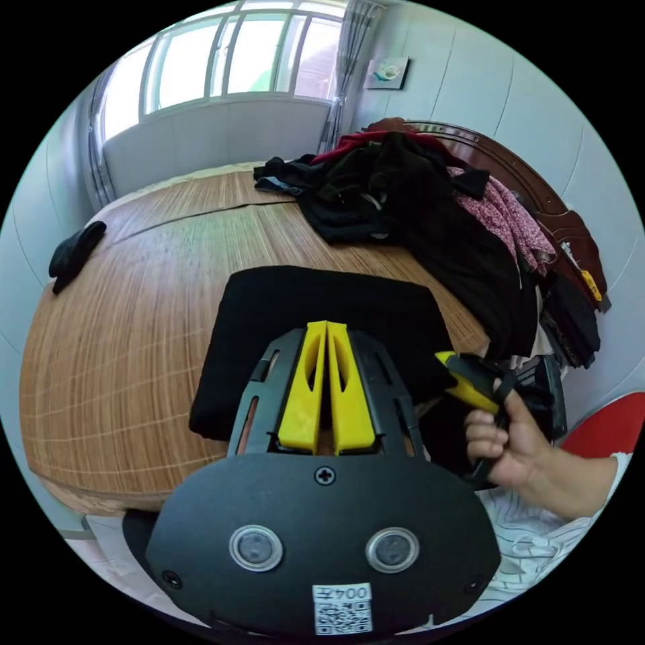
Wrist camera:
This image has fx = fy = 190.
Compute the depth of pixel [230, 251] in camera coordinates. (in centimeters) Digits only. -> 40.8
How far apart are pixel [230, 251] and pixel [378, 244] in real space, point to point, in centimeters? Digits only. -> 41.7
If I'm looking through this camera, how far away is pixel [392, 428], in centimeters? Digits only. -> 6.3
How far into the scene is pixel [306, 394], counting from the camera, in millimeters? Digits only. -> 76
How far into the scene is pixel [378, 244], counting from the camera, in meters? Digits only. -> 0.530
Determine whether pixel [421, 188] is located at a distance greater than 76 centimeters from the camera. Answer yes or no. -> no
